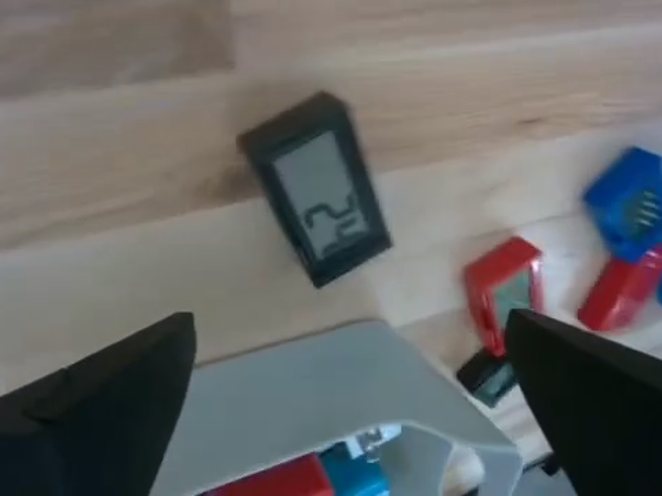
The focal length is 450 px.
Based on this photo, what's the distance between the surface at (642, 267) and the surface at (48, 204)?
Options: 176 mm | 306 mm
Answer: 306 mm
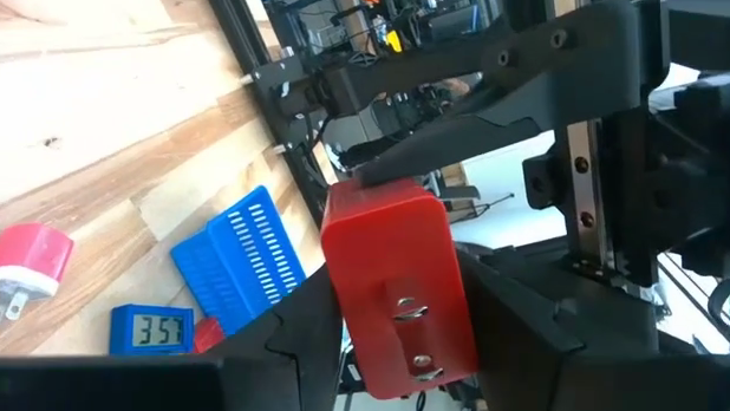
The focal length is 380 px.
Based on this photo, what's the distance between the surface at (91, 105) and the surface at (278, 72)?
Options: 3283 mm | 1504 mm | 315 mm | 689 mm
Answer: 315 mm
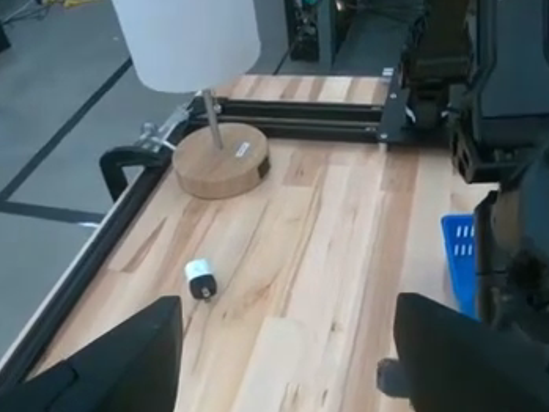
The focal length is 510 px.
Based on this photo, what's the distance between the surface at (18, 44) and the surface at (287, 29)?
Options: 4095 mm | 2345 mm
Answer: 2345 mm
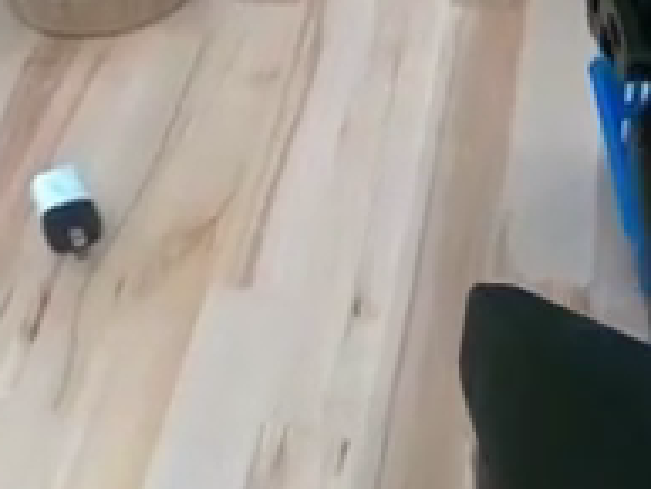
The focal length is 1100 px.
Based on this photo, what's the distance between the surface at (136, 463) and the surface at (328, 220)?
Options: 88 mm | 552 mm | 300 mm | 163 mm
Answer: 163 mm
